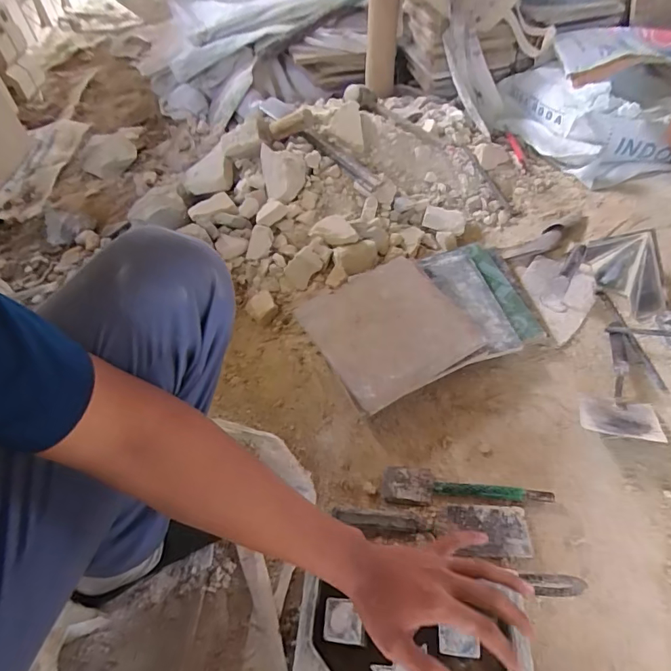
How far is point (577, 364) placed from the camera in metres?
0.82

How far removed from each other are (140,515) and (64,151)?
138.2 centimetres

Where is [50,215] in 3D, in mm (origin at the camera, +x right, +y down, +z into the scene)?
(-717, -301, 1151)

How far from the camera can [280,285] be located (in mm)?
990

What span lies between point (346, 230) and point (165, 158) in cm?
74.7

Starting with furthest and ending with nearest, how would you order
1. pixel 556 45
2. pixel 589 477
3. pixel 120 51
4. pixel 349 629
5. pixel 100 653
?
pixel 120 51, pixel 556 45, pixel 589 477, pixel 100 653, pixel 349 629

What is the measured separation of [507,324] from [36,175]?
1409 mm

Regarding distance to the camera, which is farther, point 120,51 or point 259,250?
point 120,51

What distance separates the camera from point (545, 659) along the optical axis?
545 mm

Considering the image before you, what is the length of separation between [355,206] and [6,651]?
3.033ft

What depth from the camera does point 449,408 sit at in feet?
2.60

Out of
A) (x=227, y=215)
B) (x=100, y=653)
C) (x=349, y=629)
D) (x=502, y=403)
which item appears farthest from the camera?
(x=227, y=215)

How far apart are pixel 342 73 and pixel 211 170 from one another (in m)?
0.59

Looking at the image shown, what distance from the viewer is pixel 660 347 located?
82.5 centimetres

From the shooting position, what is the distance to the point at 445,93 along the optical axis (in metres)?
1.46

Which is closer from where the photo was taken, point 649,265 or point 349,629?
point 349,629

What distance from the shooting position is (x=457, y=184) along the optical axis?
1.12 metres

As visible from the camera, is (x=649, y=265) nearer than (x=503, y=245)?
Yes

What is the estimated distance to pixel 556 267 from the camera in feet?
3.20

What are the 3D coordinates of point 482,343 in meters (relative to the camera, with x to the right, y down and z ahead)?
(0.251, 0.014, 0.779)

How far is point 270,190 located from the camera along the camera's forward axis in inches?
42.52

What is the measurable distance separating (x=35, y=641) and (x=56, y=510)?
14.2cm

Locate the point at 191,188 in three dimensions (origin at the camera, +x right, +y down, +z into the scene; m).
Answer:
(-0.363, -0.372, 1.153)
